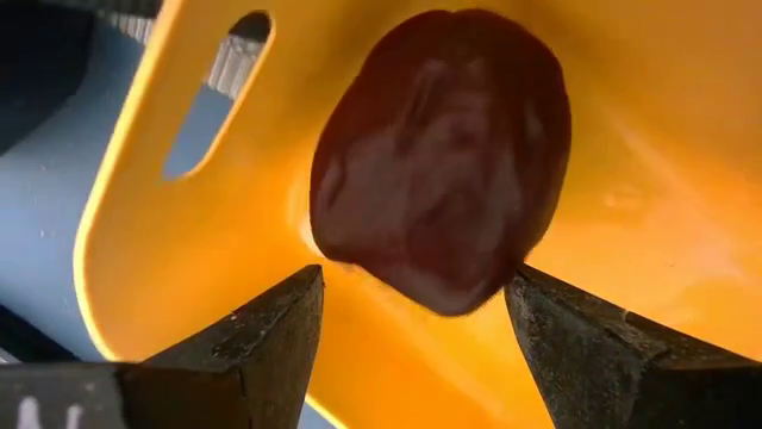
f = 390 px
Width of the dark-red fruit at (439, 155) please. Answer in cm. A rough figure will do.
I'd estimate 6 cm.
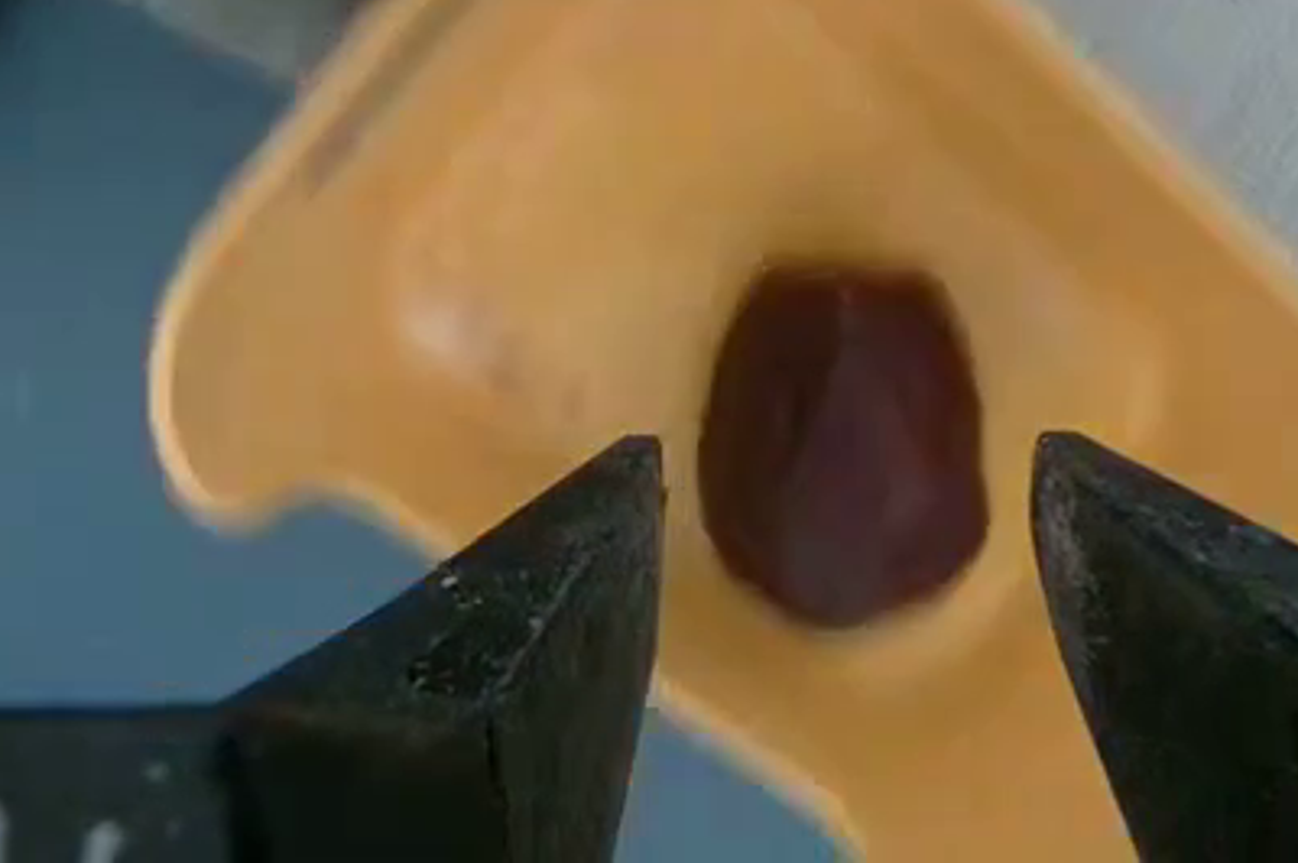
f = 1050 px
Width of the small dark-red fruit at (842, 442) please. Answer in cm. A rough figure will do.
I'd estimate 6 cm.
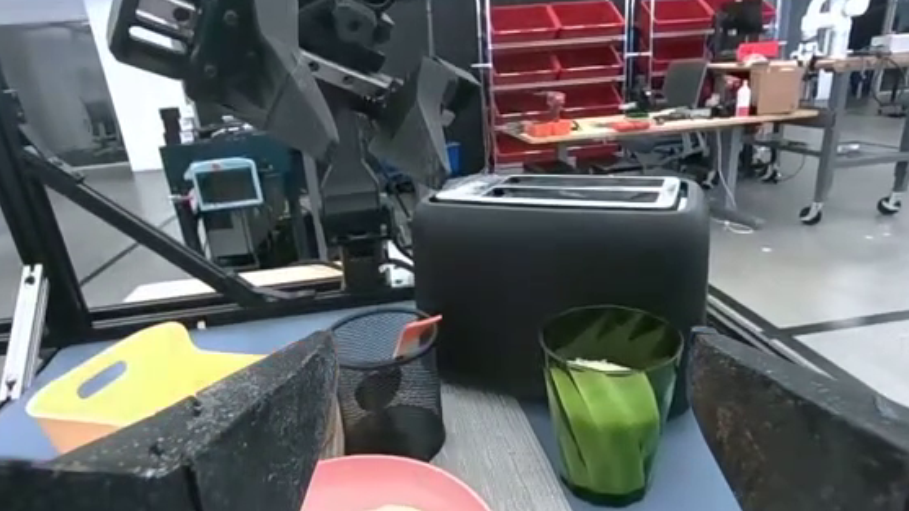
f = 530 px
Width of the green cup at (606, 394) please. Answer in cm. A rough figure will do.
I'd estimate 7 cm.
